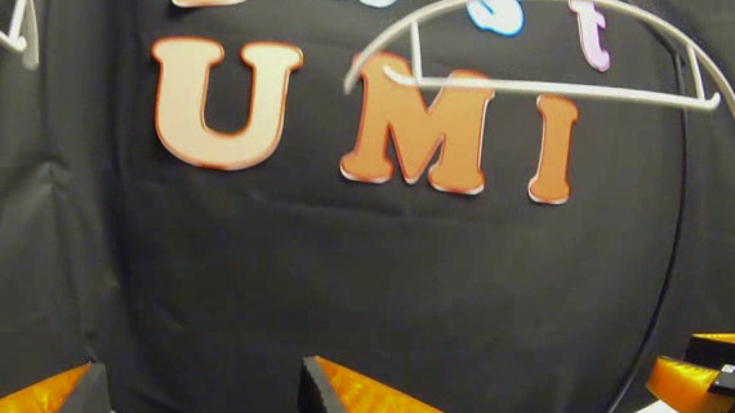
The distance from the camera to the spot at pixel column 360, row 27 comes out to 32.8 inches.
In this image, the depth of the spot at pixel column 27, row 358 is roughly 22.2 inches.
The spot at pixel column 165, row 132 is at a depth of 29.4 inches.
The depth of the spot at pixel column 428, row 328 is 36.9 inches.
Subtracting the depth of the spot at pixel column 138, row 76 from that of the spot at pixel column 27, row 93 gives -6.0 inches.
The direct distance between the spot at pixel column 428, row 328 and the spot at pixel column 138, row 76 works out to 36.2 inches.
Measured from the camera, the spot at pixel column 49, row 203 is 25.6 inches away.
